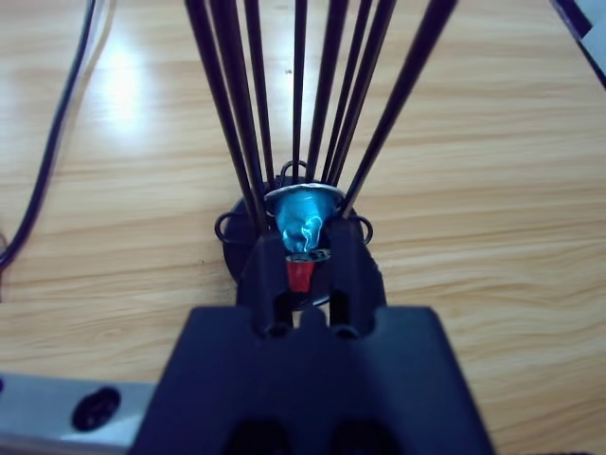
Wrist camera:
Work out how much farther pixel 579,382 lies from the camera than the red capsule near 298,275 does. Measure in centimeters. Digits only. 3.2
What's the camera's distance to pixel 559,15? Measure in centimeters. Digits only. 36.3
Quick one: depth of pixel 91,327? Measure in centimeters. Digits only. 19.4
how far pixel 559,15 from the red capsule near 298,275
Measure in centimeters. Digits only. 51.5
From the camera's point of view, is pixel 553,361 more than 49 centimeters away? Yes or no? No.
